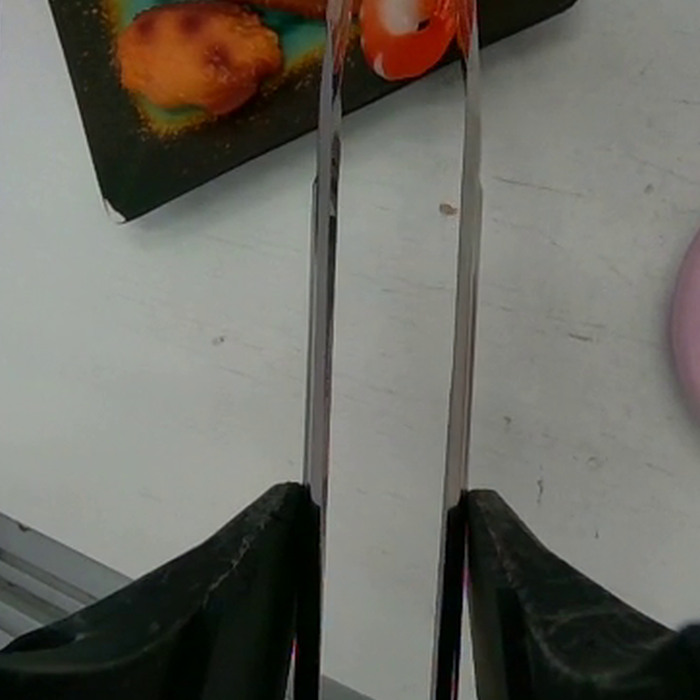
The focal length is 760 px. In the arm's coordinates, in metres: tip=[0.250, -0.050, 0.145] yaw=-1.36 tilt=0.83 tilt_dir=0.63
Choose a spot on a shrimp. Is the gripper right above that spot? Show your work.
Shrimp: pixel (407, 18)
Where the gripper would land: (553, 416)
Gap right in the image ≈ -0.040 m
Gap up in the image ≈ 0.128 m
Image right, in the arm's axes = (cos(yaw), sin(yaw)) = (cos(-1.36), sin(-1.36)) = (0.209, -0.978)
Image up, in the arm's axes = (-sin(yaw), cos(yaw)) = (0.978, 0.209)
Move = gap right × image right + gap up × image up = -0.040 × (0.209, -0.978) + 0.128 × (0.978, 0.209) = (0.117, 0.066) m
Goal = tip + move = (0.250, -0.050) + (0.117, 0.066) = (0.367, 0.016) m
Distance to move = √(0.117² + 0.066²) = 0.134 m
Lined up (within 0.02 m)? 0.134 ≥ 0.02, so no
